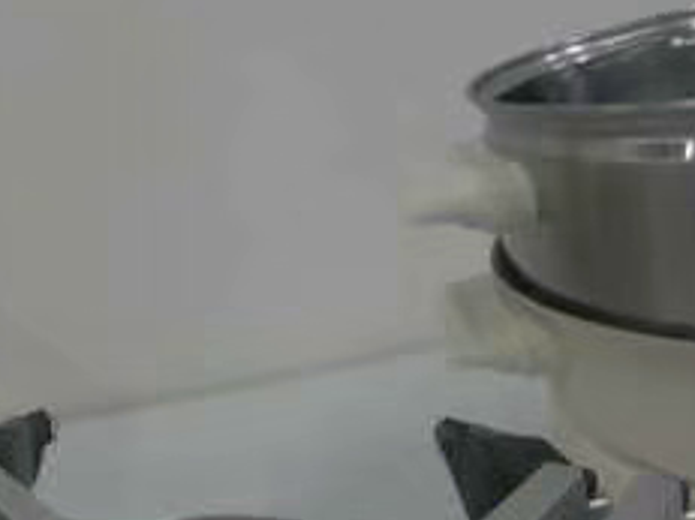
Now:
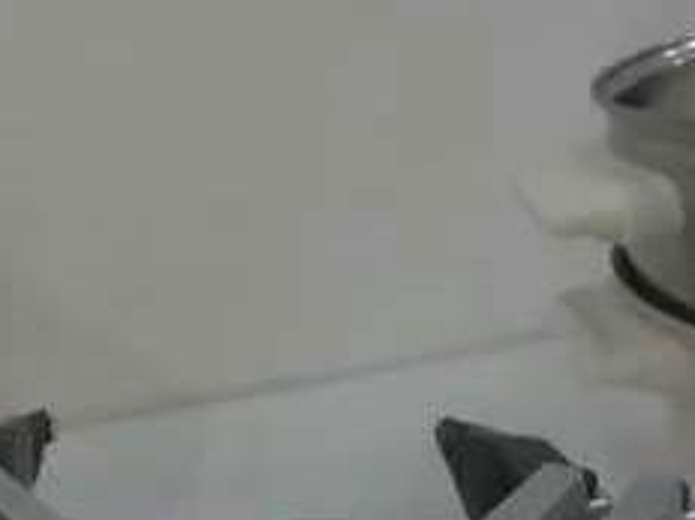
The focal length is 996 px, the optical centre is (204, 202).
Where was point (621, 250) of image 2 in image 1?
[500, 246]
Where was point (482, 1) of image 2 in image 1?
[400, 11]
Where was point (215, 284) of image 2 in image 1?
[142, 288]
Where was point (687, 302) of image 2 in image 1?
[550, 287]
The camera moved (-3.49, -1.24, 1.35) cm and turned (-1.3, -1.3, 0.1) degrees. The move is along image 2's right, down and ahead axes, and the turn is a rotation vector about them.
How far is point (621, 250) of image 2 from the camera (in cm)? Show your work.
Match in image 1: (500, 246)
Lens distortion: small
Without the rotation = (500, 246) rotated by (1.3, 1.3, -0.1) degrees = (525, 223)
Parallax in x = 525 - 621 = -96 px
Pixels from centre = 525 - 204 = 321 px
Depth = (focal length * move right - pixels from centre * move ahead) / parallax = (996 * (-3.49) - 321 * 1.35) / (-96) = (-3476.04 - 433.35) / (-96) = -3909.39 / (-96) = 40.7 cm
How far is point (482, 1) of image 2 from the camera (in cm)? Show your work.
Match in image 1: (400, 11)
Lens distortion: small
Without the rotation = (400, 11) rotated by (1.3, 1.3, -0.1) degrees = (424, -14)
Parallax in x = 424 - 482 = -58 px
Pixels from centre = 424 - 204 = 220 px
Depth = (focal length * move right - pixels from centre * move ahead) / parallax = (996 * (-3.49) - 220 * 1.35) / (-58) = (-3476.04 - 297) / (-58) = -3773.04 / (-58) = 65.1 cm
